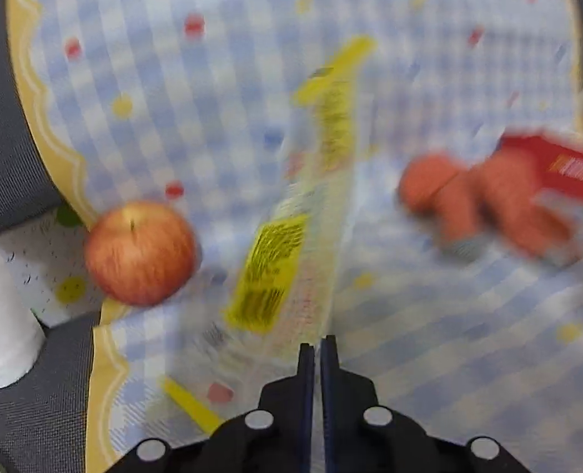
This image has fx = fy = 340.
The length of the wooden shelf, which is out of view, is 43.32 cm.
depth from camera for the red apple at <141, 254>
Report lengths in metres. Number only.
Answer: 0.204
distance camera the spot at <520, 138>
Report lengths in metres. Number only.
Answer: 0.289
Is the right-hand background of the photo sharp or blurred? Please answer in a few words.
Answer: It is blurred.
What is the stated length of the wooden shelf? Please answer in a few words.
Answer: 43.32 cm
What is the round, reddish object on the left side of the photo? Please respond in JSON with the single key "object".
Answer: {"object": "apple"}
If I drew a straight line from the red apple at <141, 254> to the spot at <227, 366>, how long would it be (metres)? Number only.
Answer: 0.090
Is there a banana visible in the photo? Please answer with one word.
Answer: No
